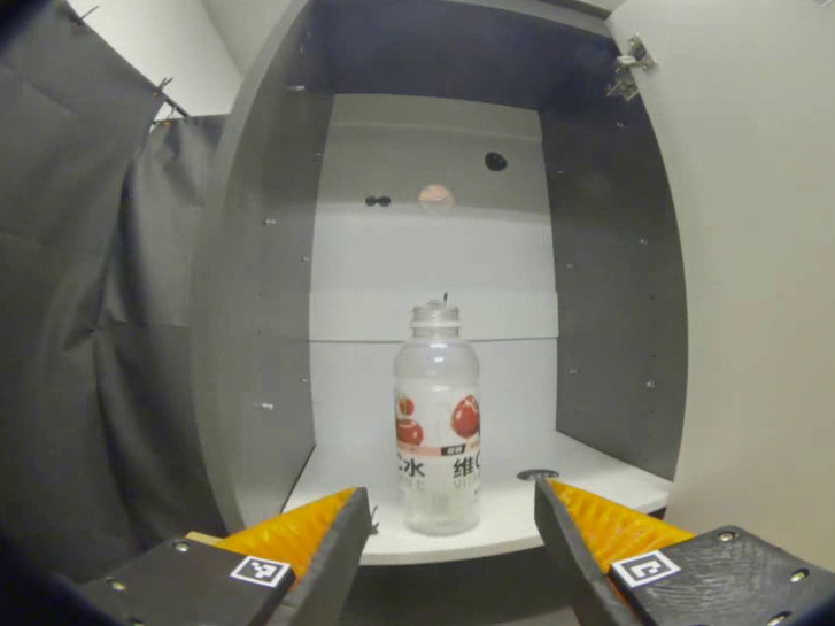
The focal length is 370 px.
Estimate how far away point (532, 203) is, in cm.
55.8
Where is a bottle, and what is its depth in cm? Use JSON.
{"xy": [438, 409], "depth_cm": 24.1}
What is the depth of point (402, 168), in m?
0.522
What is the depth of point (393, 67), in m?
0.457
